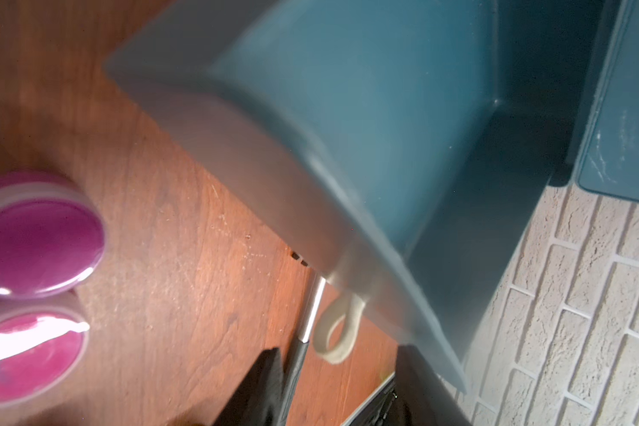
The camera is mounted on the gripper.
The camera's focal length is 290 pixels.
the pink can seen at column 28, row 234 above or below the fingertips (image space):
Above.
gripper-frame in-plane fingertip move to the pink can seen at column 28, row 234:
Left by 9.7 cm, then up by 3.7 cm.
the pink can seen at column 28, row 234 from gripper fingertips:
10.4 cm.
